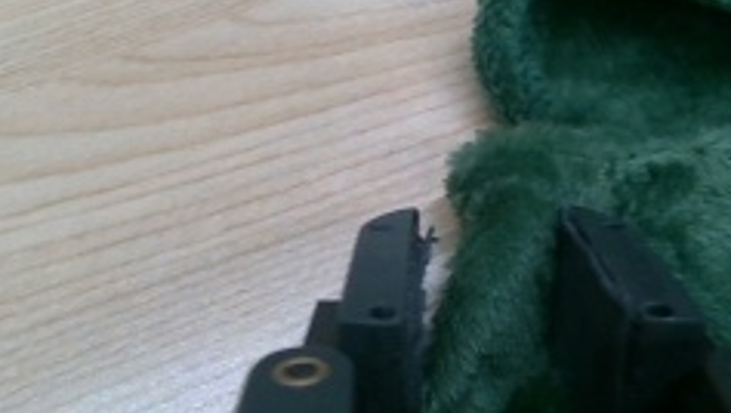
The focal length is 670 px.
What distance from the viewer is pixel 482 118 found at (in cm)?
12.9

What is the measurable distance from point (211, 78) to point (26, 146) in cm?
3.4

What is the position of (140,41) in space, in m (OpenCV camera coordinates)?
(-0.043, -0.032, 0.133)

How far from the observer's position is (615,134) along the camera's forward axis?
0.331 feet

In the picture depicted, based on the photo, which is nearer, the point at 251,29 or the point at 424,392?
the point at 424,392

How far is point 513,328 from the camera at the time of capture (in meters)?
0.084

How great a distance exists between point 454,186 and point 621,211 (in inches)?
1.03

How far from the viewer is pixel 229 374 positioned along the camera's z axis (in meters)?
0.107

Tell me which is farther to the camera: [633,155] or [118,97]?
[118,97]

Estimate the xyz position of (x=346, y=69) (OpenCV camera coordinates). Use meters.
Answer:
(-0.003, -0.027, 0.132)

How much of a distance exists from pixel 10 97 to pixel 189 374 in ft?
0.203

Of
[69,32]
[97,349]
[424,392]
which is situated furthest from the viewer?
[69,32]

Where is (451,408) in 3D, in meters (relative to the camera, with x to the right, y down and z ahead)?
(0.011, 0.025, 0.082)

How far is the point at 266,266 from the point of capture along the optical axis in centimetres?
11.5

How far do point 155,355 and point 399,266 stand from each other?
0.161 ft

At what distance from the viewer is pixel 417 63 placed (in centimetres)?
13.3

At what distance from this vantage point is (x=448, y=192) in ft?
0.362

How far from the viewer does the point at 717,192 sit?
90 millimetres

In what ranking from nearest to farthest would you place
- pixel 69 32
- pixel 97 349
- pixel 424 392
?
pixel 424 392
pixel 97 349
pixel 69 32

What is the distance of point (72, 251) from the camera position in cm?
11.5

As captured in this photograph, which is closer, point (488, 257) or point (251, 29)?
point (488, 257)

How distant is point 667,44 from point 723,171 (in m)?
0.032

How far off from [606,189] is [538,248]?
0.046ft
